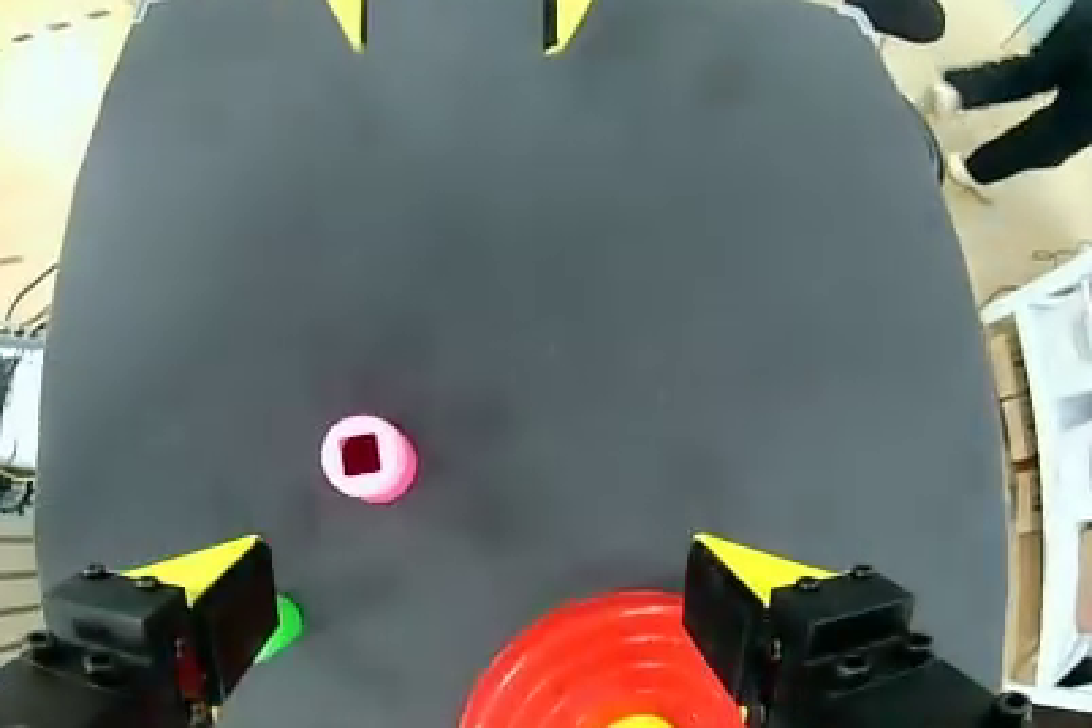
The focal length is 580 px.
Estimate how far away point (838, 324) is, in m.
0.319
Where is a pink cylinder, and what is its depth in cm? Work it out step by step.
Location: (365, 452)
Opposite edges: (356, 499), (382, 419)
Size in the image = √((382 − 356)² + (499 − 419)²) = 84 px
Actual size ≈ 3.6 cm
Depth = focal length × actual size / size in the image = 580 × 3.6 / 84 = 24.9 cm
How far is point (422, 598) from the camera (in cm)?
26.6
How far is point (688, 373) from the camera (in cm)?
30.5
